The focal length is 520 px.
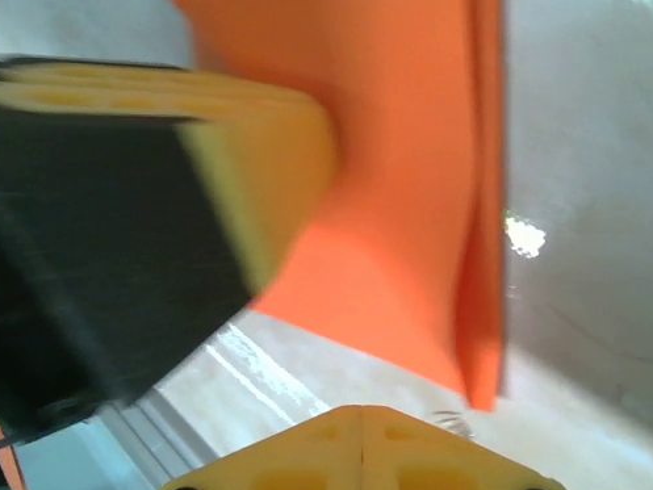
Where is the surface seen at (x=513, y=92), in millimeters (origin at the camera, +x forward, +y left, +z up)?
(87, -32, 26)

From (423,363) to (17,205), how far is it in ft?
0.29

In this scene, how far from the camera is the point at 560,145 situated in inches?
3.30

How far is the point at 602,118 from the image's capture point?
7.8 cm

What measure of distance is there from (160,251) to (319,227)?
0.06 metres

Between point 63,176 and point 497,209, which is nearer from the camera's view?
point 63,176

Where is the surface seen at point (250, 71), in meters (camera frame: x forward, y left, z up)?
(0.134, 0.020, 0.045)

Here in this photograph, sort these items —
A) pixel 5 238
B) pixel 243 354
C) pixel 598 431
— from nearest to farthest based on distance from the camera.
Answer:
pixel 5 238, pixel 598 431, pixel 243 354

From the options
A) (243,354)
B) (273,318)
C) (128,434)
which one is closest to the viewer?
(273,318)

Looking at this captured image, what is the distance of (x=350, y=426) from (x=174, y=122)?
5.5 cm

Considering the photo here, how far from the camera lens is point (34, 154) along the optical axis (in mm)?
74

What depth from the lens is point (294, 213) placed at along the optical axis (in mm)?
102

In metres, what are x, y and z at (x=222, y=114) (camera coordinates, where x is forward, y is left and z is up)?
(0.090, 0.018, 0.023)

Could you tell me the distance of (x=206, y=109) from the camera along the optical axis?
0.300ft

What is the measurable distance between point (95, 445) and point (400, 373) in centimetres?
32.5

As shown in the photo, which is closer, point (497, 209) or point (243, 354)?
point (497, 209)

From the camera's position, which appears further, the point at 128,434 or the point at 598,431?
the point at 128,434

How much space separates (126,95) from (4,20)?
0.682 feet

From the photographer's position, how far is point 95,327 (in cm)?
8.4

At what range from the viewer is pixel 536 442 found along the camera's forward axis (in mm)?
105

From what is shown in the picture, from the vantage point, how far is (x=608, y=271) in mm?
84

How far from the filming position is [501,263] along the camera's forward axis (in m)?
0.10
